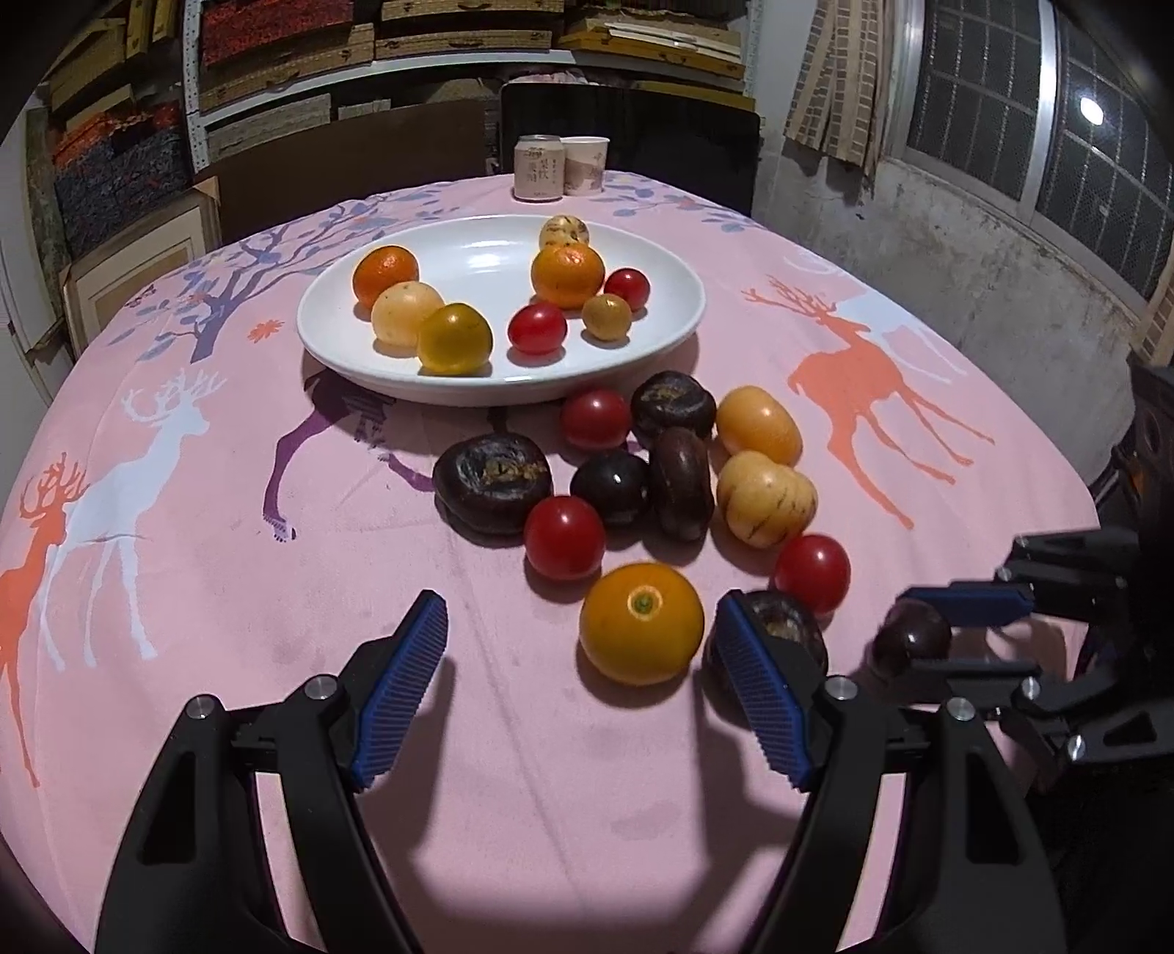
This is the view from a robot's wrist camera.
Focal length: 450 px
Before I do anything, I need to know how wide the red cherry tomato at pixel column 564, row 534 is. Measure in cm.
Approximately 2.7 cm
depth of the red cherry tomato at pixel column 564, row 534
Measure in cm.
Approximately 14.5 cm
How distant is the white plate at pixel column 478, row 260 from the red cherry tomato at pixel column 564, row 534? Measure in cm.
Approximately 28.1 cm
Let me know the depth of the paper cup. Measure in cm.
Approximately 47.8 cm
